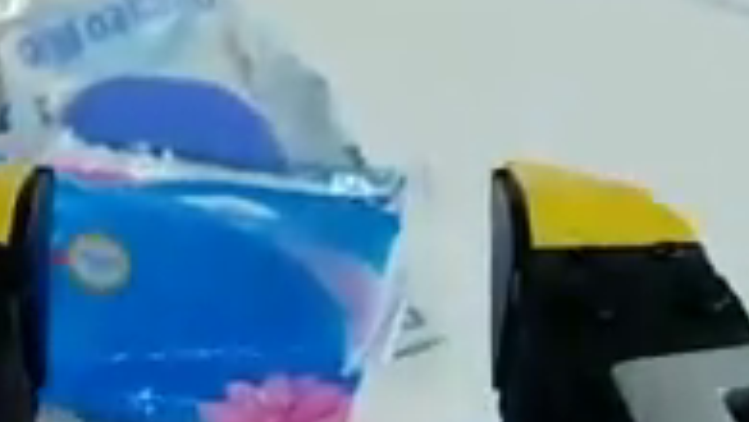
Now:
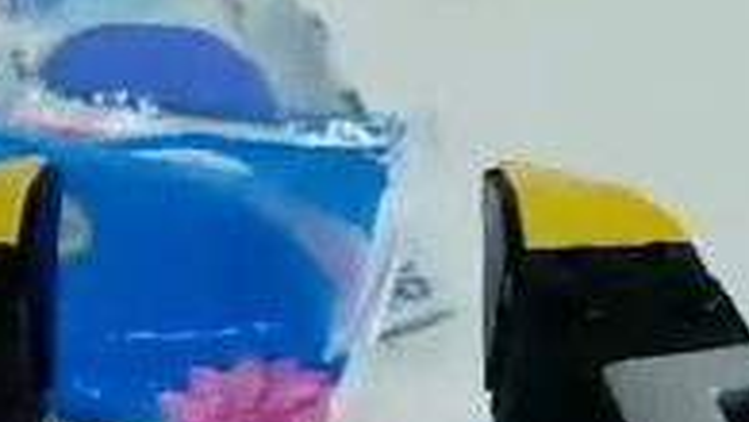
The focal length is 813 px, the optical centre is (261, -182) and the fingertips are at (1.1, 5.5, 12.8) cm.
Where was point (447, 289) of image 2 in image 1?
[439, 319]
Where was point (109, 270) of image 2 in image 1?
[147, 297]
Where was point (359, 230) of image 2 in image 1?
[371, 267]
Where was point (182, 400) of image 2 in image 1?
[220, 409]
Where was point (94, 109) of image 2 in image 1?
[118, 155]
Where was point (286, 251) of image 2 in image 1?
[305, 284]
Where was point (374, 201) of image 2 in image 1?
[386, 243]
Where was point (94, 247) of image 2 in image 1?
[132, 279]
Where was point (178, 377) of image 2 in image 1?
[216, 391]
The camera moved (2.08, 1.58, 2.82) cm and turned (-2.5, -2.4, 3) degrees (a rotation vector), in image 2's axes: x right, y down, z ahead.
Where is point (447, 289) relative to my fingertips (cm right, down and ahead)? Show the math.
In image 1: (439, 319)
Lens distortion: too large to triangulate
Estimated depth ≈ 16.6 cm
Right of the camera ≈ 4.4 cm
Down from the camera ≈ 11.2 cm
Offset = (right, down, depth) - fingertips = (4.4, 11.2, 16.6) - (1.1, 5.5, 12.8) = (3.3, 5.7, 3.8) cm
If I closed now, would that point be between the fingertips? no
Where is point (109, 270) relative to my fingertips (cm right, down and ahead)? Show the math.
In image 1: (147, 297)
Lens distortion: too large to triangulate
Estimated depth ≈ 17.0 cm
Right of the camera ≈ -3.6 cm
Down from the camera ≈ 10.8 cm
Offset = (right, down, depth) - fingertips = (-3.6, 10.8, 17.0) - (1.1, 5.5, 12.8) = (-4.7, 5.3, 4.2) cm
If I closed now, would that point be between the fingertips? no
